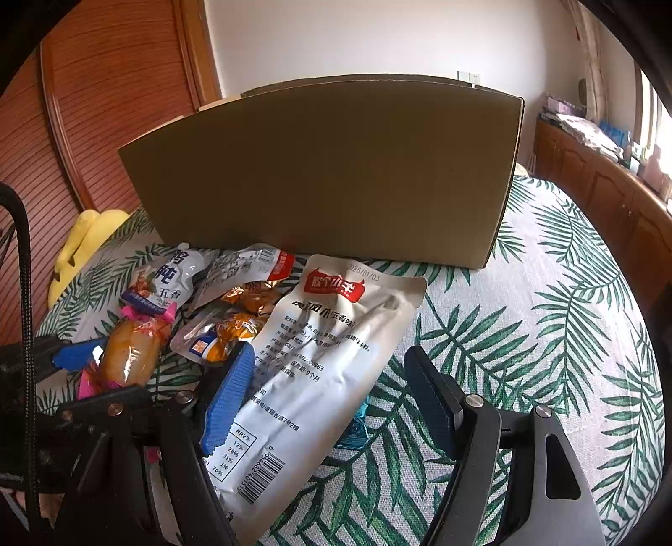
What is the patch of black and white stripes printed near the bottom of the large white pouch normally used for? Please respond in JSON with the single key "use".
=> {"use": "identifying the product when scanned"}
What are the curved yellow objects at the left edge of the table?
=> Bananas.
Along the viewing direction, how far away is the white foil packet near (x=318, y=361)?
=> Approximately 4.0 inches
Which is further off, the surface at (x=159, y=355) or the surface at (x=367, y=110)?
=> The surface at (x=159, y=355)
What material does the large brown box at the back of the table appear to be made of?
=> The large brown box appears to be made of cardboard.
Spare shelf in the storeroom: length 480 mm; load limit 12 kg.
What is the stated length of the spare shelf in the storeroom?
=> The stated length of the spare shelf is 480 mm.
